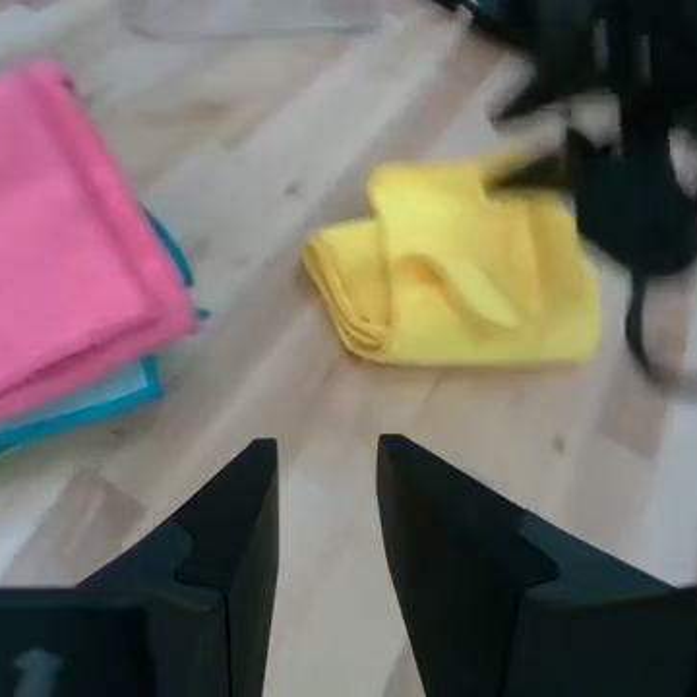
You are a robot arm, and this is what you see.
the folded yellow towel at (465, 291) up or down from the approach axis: Down.
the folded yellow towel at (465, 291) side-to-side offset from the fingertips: 0.099 metres right.
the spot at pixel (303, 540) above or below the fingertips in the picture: Below.
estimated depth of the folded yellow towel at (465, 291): 0.346 metres.
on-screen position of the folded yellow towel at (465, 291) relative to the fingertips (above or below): Above.
